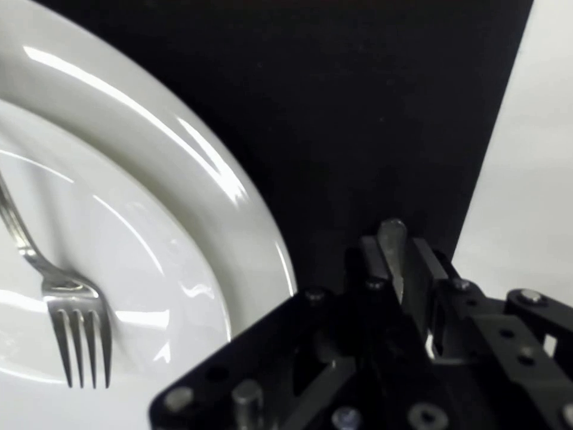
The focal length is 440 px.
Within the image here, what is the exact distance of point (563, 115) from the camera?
148 millimetres

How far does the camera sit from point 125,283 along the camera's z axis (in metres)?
0.194

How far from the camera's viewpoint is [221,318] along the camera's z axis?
183mm

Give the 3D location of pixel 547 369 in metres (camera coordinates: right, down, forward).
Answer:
(0.054, 0.032, 0.087)

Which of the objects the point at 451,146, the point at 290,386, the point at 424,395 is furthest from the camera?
the point at 451,146

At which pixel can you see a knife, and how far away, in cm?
(393, 232), 17.2 cm

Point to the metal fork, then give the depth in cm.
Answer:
(9, 213), 15.3 cm

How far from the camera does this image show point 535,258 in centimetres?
18.3

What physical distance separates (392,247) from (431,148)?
41mm

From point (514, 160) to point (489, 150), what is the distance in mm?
11

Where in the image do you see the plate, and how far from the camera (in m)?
(247, 263), 0.167 m

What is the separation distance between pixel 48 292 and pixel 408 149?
156mm

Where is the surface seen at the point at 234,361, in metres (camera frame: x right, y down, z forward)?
(-0.011, 0.032, 0.096)

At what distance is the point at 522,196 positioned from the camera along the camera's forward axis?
0.167m

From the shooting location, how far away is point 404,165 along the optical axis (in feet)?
0.536

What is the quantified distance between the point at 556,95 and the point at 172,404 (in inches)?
5.93

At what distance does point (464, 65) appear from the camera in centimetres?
14.2

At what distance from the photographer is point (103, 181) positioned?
160mm

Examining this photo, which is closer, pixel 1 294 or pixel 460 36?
pixel 460 36
